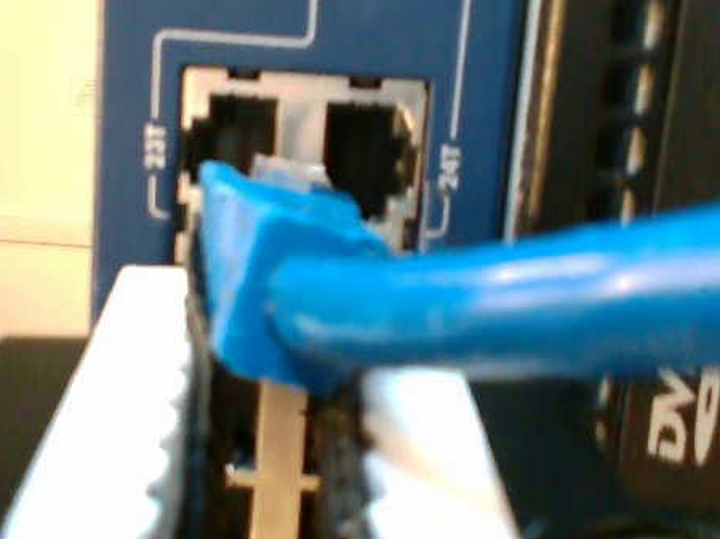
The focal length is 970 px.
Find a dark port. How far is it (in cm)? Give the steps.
Position in the image: (370, 154)
Endpoints: (369, 104), (369, 216)
Size in pixels = 216 - 104 = 112 px
Real size ≈ 1.2 cm
Distance from the camera = focal length · real size / size in pixels = 970 · 1.2 / 112 = 10.4 cm
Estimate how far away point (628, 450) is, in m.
0.10
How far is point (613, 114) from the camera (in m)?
0.09
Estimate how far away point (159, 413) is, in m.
0.08
